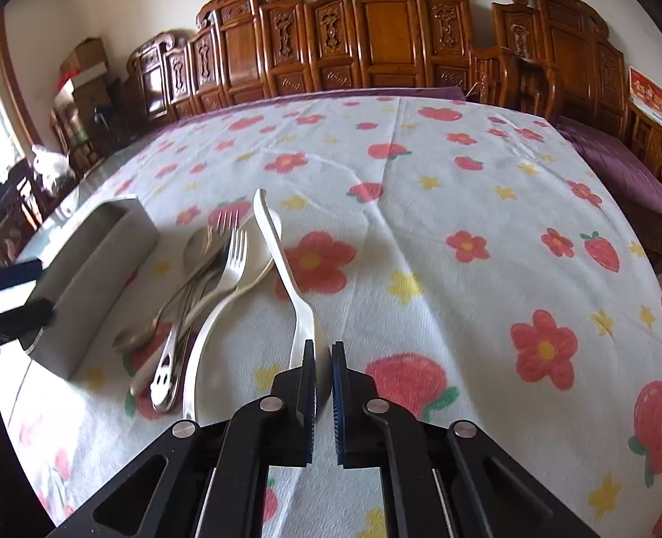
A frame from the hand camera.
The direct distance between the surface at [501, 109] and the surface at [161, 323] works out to 66.0 cm.
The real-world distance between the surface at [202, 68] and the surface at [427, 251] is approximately 160.4 cm.
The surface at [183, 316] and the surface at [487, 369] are 20.8 cm apart.
